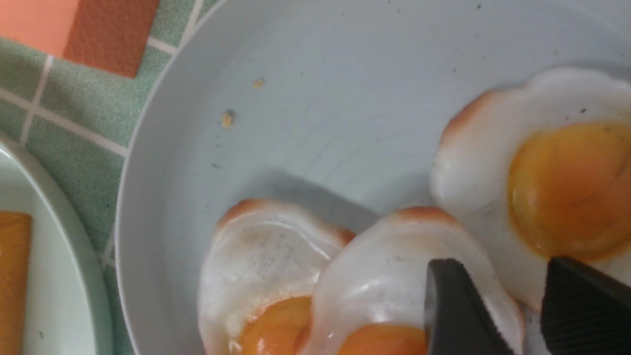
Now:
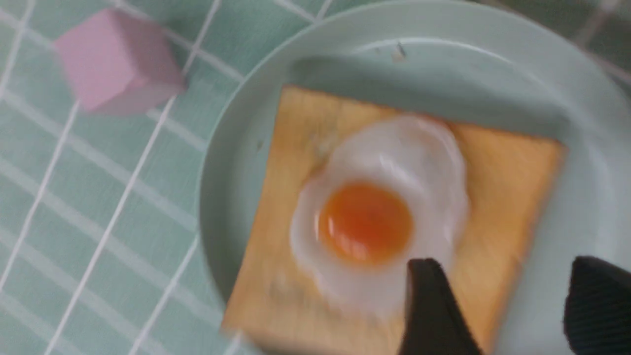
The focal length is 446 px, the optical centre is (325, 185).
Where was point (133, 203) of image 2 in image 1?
out of view
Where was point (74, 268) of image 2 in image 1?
out of view
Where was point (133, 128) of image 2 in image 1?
out of view
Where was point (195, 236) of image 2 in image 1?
out of view
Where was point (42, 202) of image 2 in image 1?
out of view
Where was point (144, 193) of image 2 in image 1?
out of view
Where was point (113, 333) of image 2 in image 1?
out of view
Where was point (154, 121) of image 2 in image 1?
out of view
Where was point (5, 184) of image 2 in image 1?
out of view
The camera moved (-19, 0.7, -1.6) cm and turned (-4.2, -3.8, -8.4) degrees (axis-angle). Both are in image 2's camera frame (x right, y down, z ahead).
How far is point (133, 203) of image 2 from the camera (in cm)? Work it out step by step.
Same point in image 1: out of view, so can't triangulate
Depth: about 27.0 cm
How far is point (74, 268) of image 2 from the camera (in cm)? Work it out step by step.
Same point in image 1: out of view, so can't triangulate
Depth: about 28.2 cm
